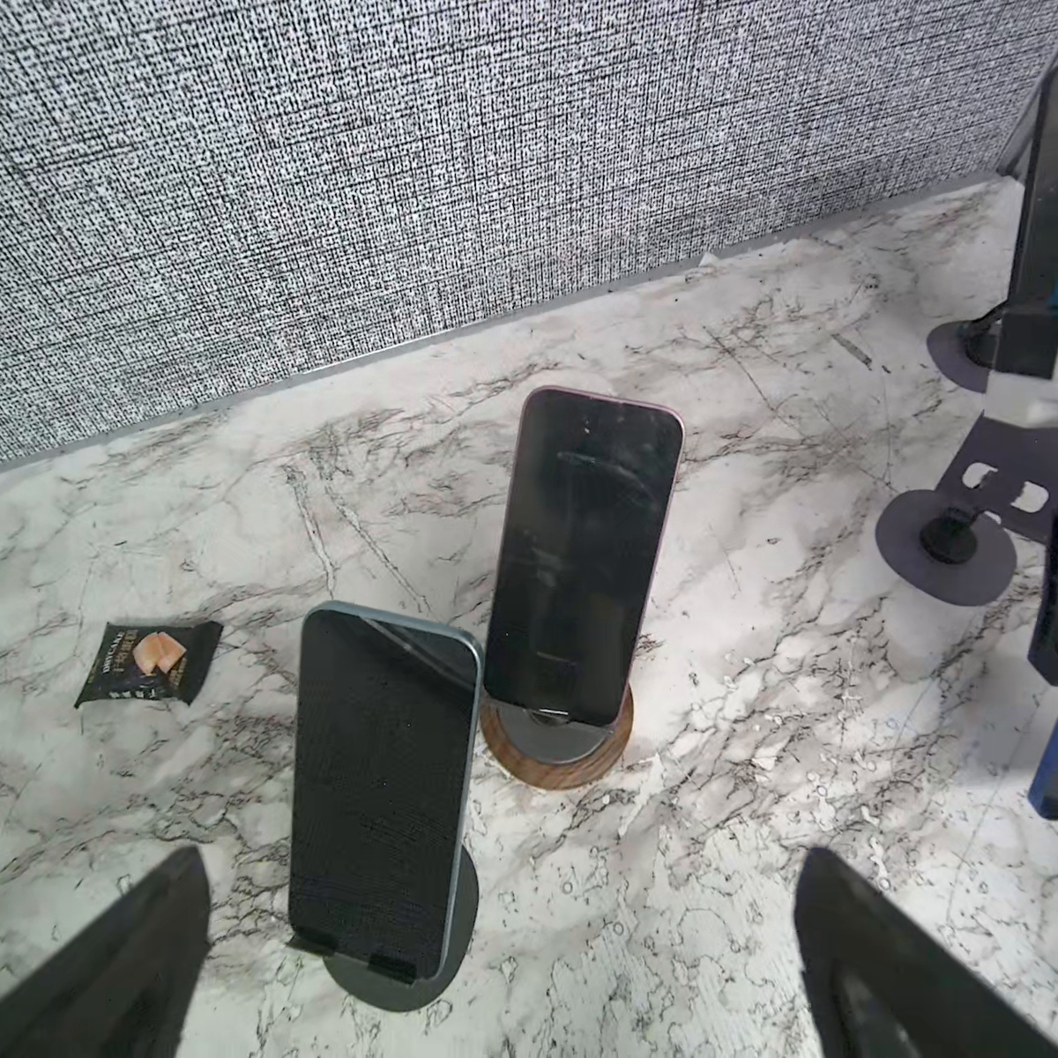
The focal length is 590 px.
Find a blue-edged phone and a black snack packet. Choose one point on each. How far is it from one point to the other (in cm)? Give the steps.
Blue-edged phone: at (393, 674), depth ≈ 21.8 cm
Black snack packet: at (152, 659), depth ≈ 36.9 cm
Difference across the image ≈ 17.8 cm
Depth difference = 36.9 − 21.8 = 15.1 cm
Total distance = √(difference across the image² + depth difference²) = √(17.8² + 15.1²) = 23.3 cm
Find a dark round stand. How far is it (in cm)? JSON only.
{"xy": [945, 545], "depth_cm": 39.0}
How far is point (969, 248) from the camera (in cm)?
54.5
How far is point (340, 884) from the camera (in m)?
0.242
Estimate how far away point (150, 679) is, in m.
0.367
